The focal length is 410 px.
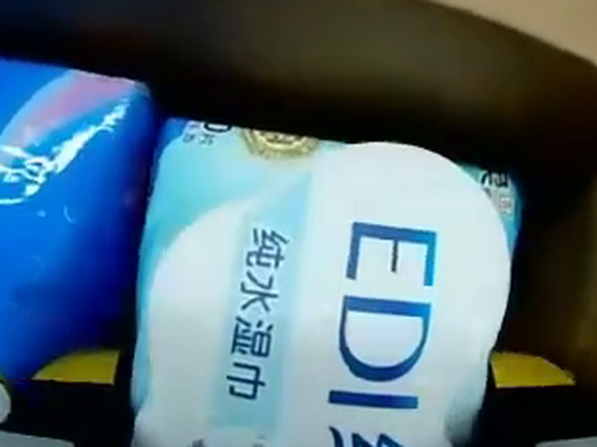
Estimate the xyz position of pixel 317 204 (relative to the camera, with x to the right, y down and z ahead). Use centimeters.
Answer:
(0.4, -0.4, 8.4)

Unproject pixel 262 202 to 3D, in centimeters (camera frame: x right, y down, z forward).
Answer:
(-0.8, -0.4, 8.4)

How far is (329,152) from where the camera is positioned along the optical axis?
0.286 ft

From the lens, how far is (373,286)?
3.13 inches

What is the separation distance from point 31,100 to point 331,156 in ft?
0.241

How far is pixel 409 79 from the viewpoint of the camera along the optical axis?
0.255 ft

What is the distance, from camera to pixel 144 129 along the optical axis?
8.9cm

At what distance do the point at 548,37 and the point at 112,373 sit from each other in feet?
0.389

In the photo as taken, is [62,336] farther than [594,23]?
Yes

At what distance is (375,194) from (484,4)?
44mm

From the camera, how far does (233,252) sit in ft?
0.269

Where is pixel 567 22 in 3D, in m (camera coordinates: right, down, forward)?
(0.057, -0.039, 0.063)

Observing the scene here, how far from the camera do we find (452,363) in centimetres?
7.8

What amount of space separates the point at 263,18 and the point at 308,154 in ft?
0.102

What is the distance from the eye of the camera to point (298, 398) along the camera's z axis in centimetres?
7.6

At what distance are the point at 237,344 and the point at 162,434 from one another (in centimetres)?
2.8

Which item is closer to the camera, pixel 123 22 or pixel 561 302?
pixel 123 22

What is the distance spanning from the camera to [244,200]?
3.34 inches

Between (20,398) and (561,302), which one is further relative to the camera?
(561,302)

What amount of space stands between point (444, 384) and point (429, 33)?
2.76 inches

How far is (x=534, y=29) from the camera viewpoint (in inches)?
2.32
